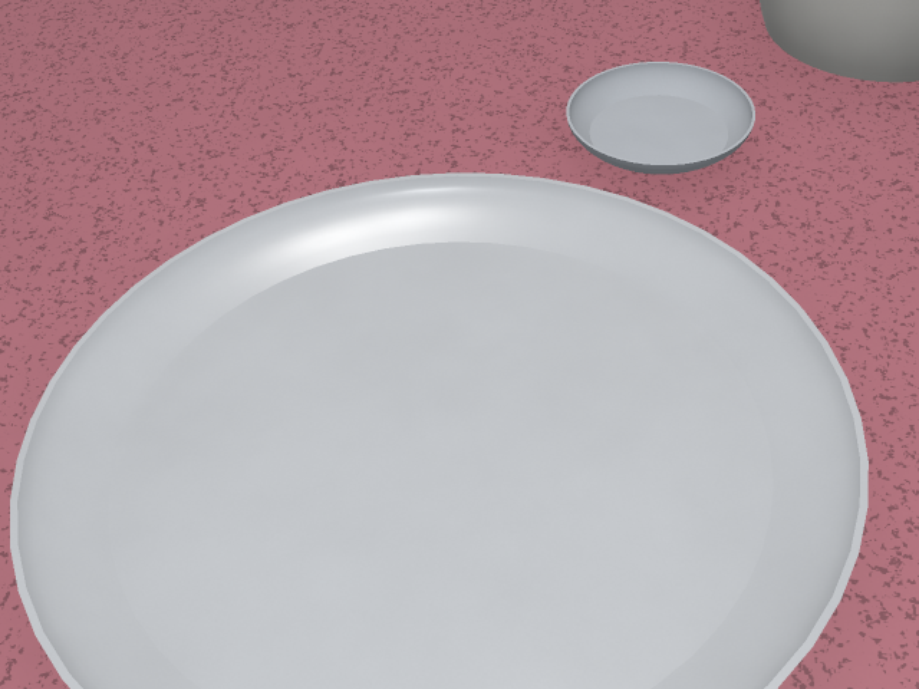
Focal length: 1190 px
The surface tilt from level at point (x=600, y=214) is 34°.
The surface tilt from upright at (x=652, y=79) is 43°.
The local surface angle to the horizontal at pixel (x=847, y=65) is 72°.
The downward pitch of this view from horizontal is 44°.
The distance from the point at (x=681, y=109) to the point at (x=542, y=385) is 7 in.
